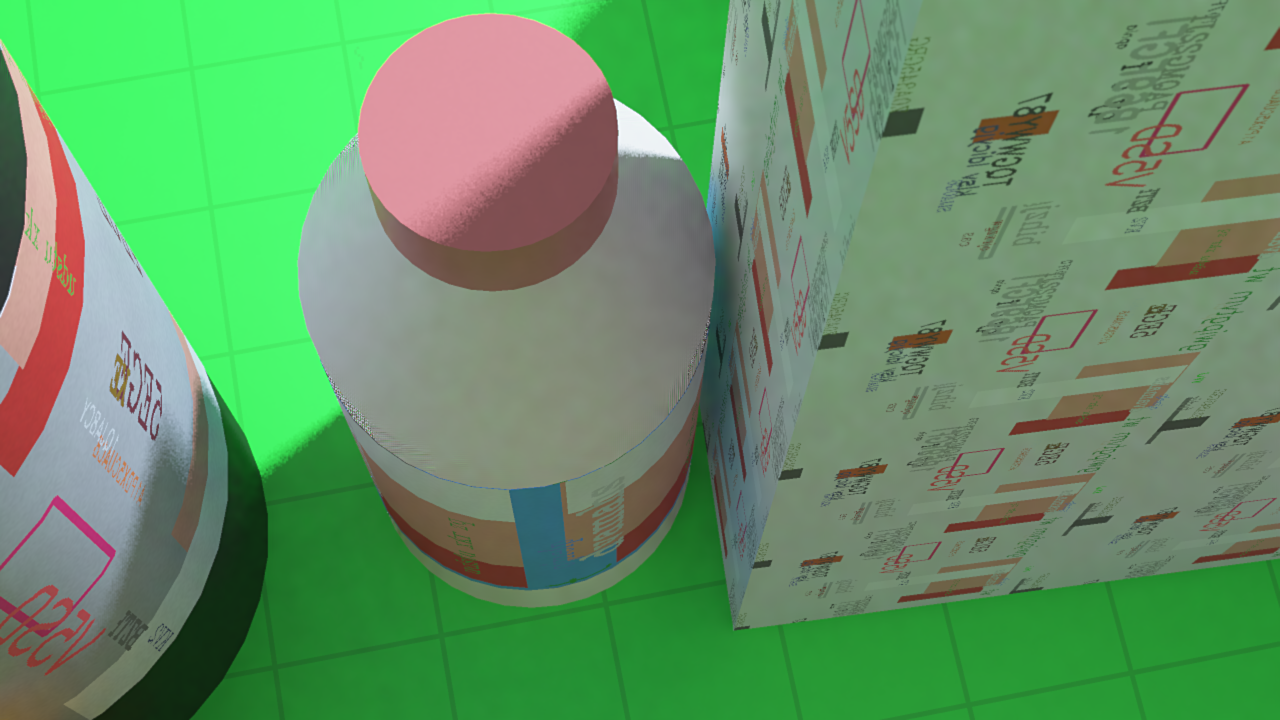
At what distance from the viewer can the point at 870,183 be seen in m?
0.166

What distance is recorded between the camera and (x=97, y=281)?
9.44 inches

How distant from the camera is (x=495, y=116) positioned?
23.3cm

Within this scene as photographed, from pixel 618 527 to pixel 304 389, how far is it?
0.079m

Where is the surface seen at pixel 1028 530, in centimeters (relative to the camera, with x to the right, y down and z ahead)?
(5.9, 2.6, 30.6)

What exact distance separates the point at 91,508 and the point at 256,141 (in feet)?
0.467

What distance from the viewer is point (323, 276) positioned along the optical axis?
0.264m

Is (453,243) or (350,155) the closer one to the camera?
(453,243)

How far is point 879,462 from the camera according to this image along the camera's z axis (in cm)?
25.4

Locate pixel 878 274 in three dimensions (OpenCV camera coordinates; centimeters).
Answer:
(2.2, -0.8, 18.8)

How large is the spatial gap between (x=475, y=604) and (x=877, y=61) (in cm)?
21.5

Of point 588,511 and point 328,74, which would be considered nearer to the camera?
point 588,511

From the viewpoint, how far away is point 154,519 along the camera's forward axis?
0.915ft

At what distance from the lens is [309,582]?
35.6 centimetres

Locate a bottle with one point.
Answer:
(512,310)

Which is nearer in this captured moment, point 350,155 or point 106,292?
point 106,292

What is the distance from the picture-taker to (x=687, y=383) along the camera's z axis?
0.918ft

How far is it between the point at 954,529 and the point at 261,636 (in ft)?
0.416
